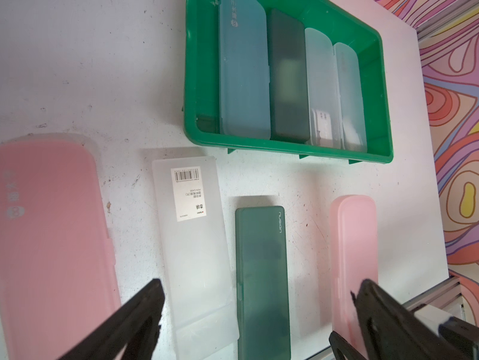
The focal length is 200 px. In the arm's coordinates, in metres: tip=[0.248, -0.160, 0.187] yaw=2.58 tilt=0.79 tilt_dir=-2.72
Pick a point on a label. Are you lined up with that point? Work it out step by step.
Label: pixel (189, 205)
Spot straight below the gripper: (193, 245)
Error right in the picture ≈ -0.007 m
Error up in the picture ≈ 0.042 m
Picture right, in the arm's axes = (cos(yaw), sin(yaw)) = (cos(2.58), sin(2.58)) = (-0.846, 0.533)
Picture up, in the arm's axes = (-sin(yaw), cos(yaw)) = (-0.533, -0.846)
Move = error right · picture right + error up · picture up = -0.007 · (-0.846, 0.533) + 0.042 · (-0.533, -0.846) = (-0.016, -0.039) m
Goal = tip + move = (0.248, -0.160) + (-0.016, -0.039) = (0.232, -0.199) m
Length of the move = √((-0.016)² + (-0.039)²) = 0.042 m
Lined up (within 0.02 m)? 0.042 ≥ 0.02, so no
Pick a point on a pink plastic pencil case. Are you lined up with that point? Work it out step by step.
Pink plastic pencil case: pixel (353, 209)
Spot straight below the gripper: (193, 245)
Error right in the picture ≈ 0.193 m
Error up in the picture ≈ 0.037 m
Picture right, in the arm's axes = (cos(yaw), sin(yaw)) = (cos(2.58), sin(2.58)) = (-0.846, 0.533)
Picture up, in the arm's axes = (-sin(yaw), cos(yaw)) = (-0.533, -0.846)
Move = error right · picture right + error up · picture up = 0.193 · (-0.846, 0.533) + 0.037 · (-0.533, -0.846) = (-0.183, 0.072) m
Goal = tip + move = (0.248, -0.160) + (-0.183, 0.072) = (0.065, -0.088) m
Length of the move = √((-0.183)² + 0.072²) = 0.197 m
Lined up (within 0.02 m)? 0.197 ≥ 0.02, so no
